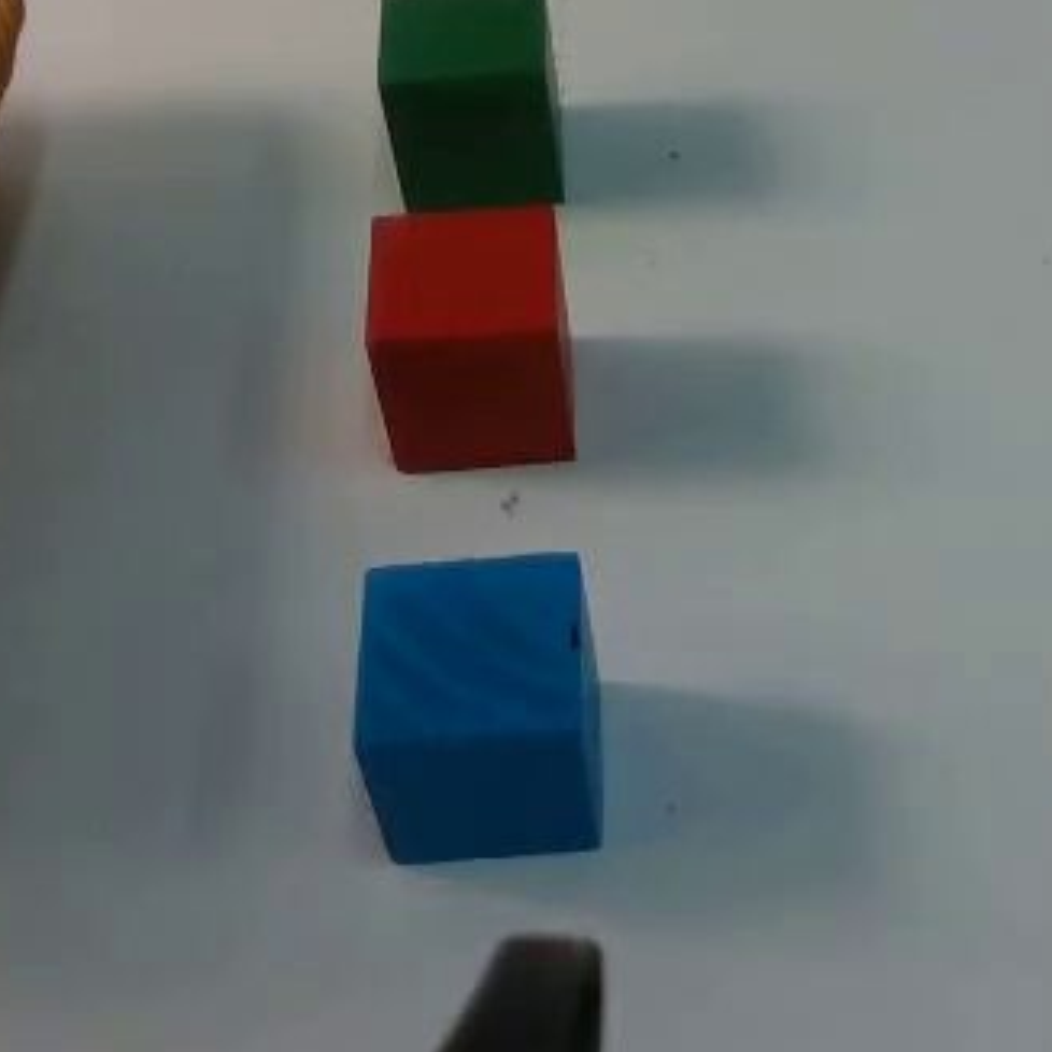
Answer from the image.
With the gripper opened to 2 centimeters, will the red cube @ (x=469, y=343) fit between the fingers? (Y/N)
N

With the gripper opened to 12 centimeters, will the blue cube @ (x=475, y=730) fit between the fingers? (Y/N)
Y

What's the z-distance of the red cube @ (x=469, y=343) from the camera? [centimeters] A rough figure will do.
The red cube @ (x=469, y=343) lies at roughly 49 centimeters from the camera.

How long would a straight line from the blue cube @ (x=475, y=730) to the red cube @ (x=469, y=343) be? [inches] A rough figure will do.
Straight-line distance, the blue cube @ (x=475, y=730) to the red cube @ (x=469, y=343): 5 inches.

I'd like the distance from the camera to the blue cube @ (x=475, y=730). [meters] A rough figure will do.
The distance from the camera to the blue cube @ (x=475, y=730) is 0.41 meters.

